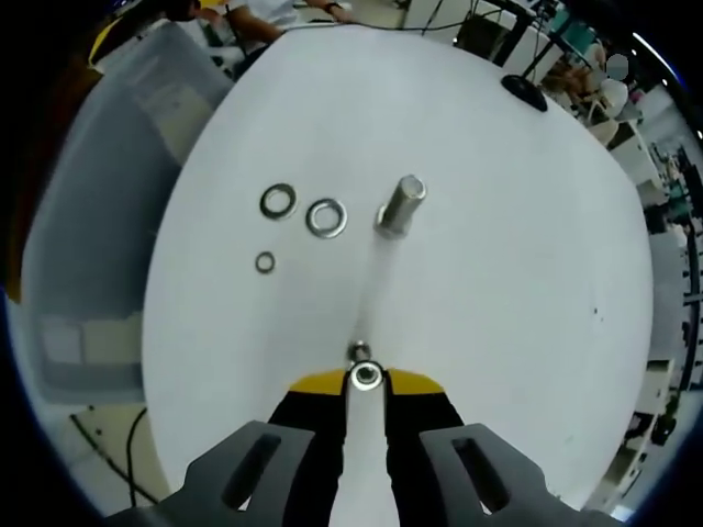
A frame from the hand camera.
To pick up the small washer at (327, 233), how wide is it across? Give it in mm. -> roughly 35 millimetres
